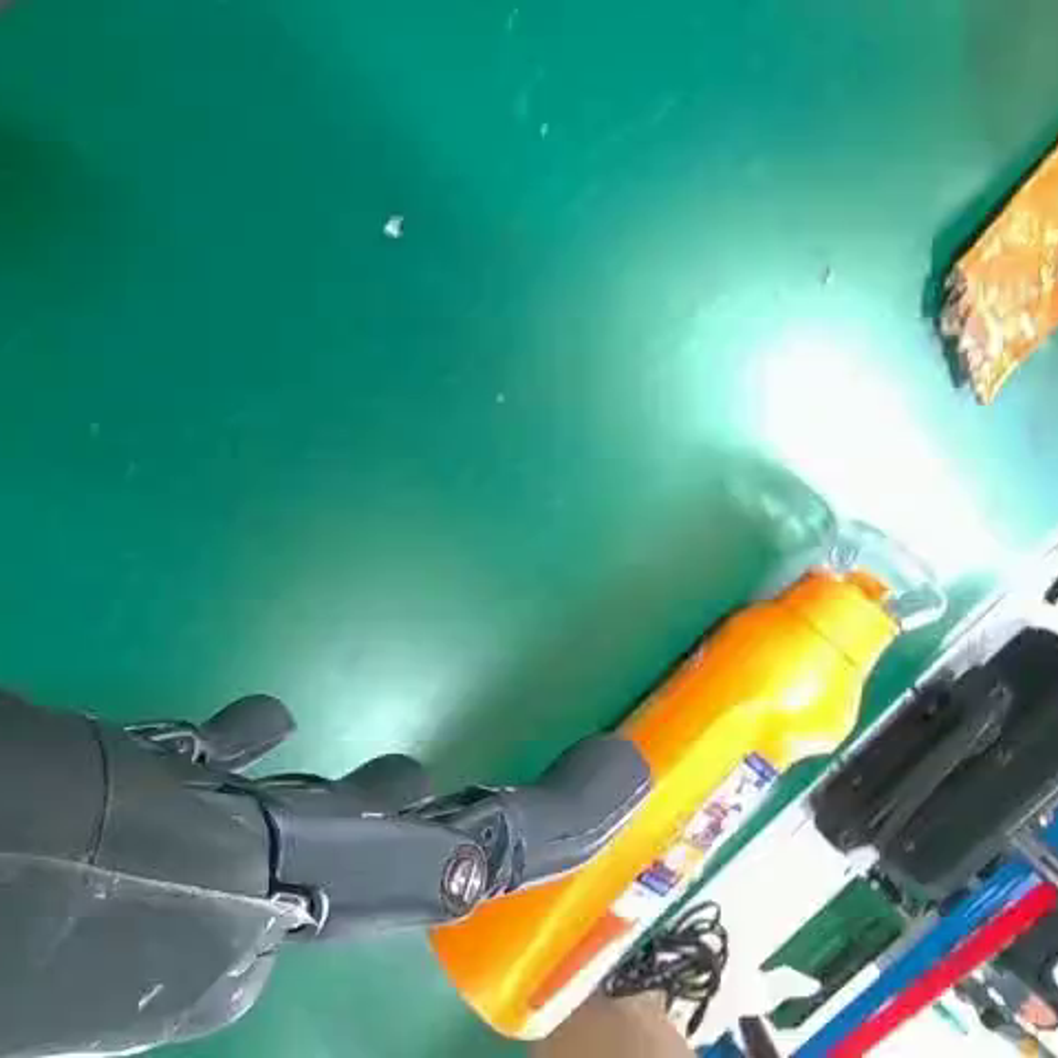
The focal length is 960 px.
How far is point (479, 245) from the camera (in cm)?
23.9
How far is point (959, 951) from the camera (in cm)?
208.7
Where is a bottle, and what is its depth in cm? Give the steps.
Location: (750, 706)
Opposite edges: (466, 998), (910, 554)
Size in pixels = sqrt((910 - 466)**2 + (998 - 554)**2) = 628 px
True size ~ 28.3 cm
Distance = focal length * true size / size in pixels = 960 * 28.3 / 628 = 43.3 cm
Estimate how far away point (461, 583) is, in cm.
32.6
